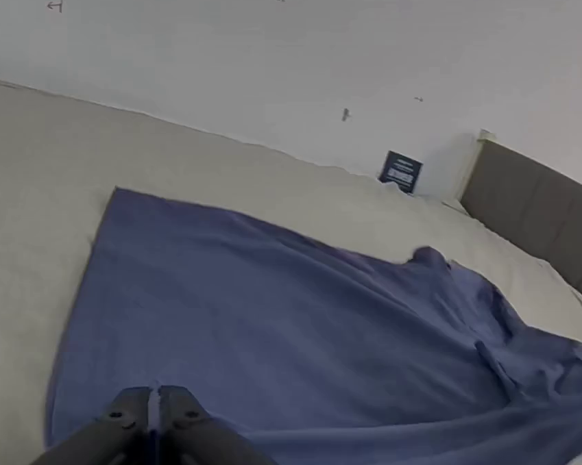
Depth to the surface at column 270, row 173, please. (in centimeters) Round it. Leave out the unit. 85
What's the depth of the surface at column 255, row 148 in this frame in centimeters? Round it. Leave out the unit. 108
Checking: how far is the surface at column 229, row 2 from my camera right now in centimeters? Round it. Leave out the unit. 104
